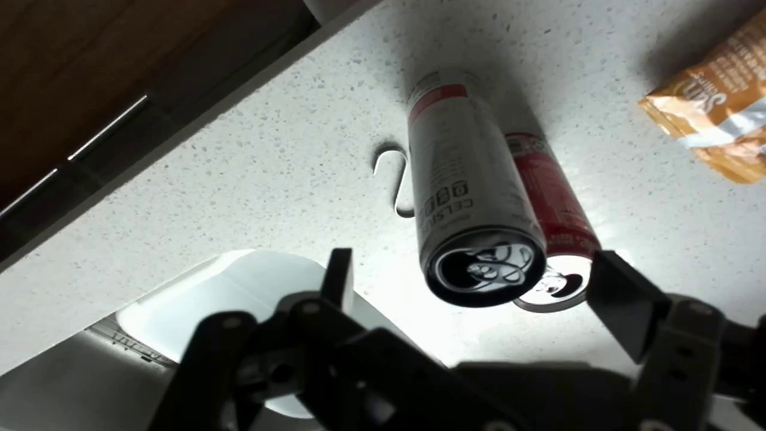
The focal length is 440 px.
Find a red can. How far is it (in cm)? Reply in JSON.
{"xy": [557, 294], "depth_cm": 26.1}
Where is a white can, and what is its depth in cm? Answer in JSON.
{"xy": [480, 234], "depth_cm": 18.2}
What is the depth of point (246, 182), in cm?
35.5
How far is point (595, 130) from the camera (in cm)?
32.5
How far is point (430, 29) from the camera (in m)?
0.275
